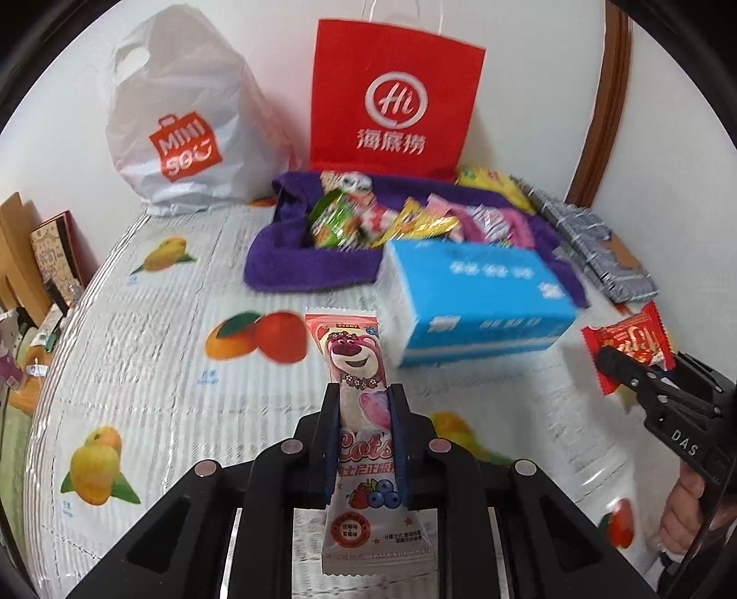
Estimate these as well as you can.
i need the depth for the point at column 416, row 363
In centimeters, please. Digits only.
19.9
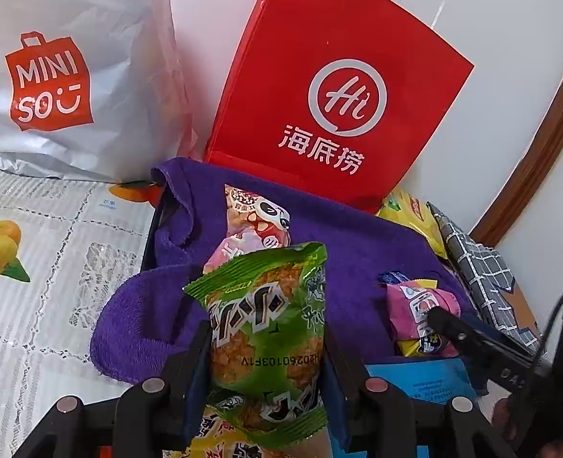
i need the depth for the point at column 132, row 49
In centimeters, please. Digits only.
17.5
